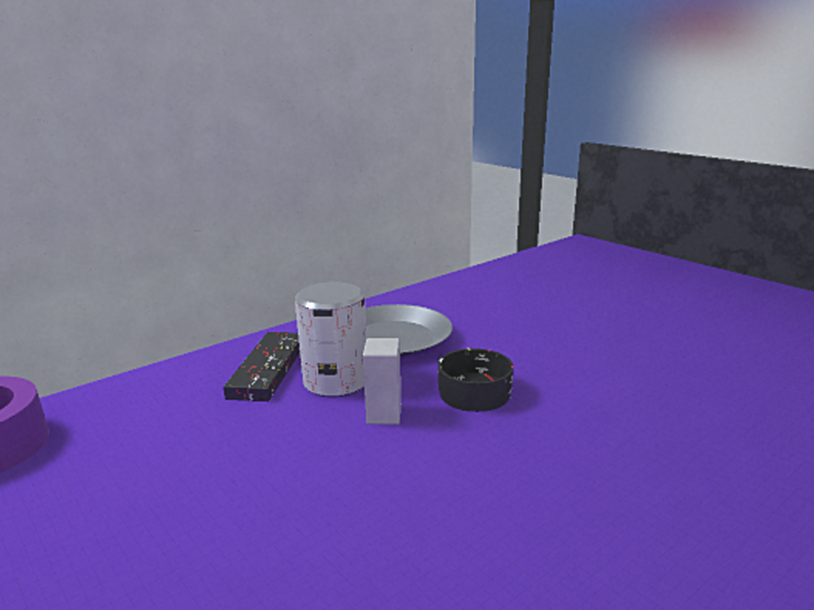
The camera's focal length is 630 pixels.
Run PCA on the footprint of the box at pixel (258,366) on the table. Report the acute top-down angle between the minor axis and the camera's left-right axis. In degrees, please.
8°.
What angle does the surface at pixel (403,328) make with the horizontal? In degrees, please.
1°.
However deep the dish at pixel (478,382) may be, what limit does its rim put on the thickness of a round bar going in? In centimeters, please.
7.6 cm.
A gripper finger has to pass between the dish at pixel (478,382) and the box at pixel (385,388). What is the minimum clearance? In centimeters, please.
4.3 cm.
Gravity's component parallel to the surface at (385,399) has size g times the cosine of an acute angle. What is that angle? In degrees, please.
0°.
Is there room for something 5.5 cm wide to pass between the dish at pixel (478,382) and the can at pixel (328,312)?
Yes.
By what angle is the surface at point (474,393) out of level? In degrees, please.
88°.
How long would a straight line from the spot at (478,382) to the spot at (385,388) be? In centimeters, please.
9.7 cm.
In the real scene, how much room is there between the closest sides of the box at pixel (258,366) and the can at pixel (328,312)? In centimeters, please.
2.6 cm.
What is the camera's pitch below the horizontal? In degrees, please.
22°.
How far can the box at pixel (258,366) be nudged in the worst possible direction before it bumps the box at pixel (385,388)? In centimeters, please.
11.0 cm.
